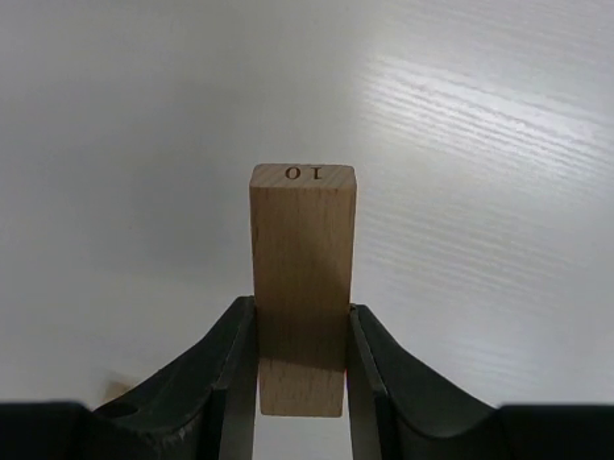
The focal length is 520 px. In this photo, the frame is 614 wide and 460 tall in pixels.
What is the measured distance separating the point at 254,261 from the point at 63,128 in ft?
0.555

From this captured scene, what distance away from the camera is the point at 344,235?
0.389ft

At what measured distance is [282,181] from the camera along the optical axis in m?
0.115

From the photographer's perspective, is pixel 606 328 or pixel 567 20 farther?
pixel 606 328

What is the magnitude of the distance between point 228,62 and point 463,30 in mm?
105

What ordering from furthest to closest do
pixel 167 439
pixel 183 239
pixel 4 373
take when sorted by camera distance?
pixel 4 373
pixel 183 239
pixel 167 439

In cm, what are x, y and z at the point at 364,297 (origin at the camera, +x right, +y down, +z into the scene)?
(2.9, 3.4, 26.4)

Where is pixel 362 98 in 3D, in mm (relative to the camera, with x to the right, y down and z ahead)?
(25, -60, 236)

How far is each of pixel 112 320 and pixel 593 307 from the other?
24.9 centimetres

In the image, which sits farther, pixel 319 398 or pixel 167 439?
pixel 319 398

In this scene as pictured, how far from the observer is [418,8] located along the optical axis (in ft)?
0.737

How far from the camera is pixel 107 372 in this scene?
0.283 m

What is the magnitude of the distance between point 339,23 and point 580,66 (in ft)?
0.357

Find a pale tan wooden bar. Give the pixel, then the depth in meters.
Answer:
(302,269), 0.123 meters

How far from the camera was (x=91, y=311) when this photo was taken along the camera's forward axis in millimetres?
273

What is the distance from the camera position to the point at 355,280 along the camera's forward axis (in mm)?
262

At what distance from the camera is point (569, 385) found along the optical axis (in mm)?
274

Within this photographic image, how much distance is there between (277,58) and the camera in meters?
0.233
